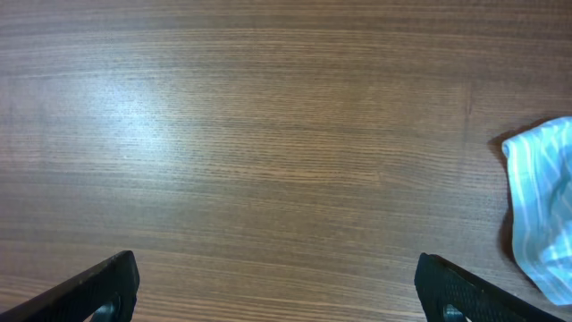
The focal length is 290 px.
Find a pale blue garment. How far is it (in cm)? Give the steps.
Position in the image: (537, 151)
Opposite edges: (537, 128), (537, 284)
Size in pixels = 284 - 128 = 156 px
Physical size ~ 13.6 cm
Depth = focal length * physical size / size in pixels = 290 * 13.6 / 156 = 25.3 cm
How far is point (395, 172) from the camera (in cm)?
27.6
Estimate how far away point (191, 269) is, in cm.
29.8
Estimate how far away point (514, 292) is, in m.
0.26
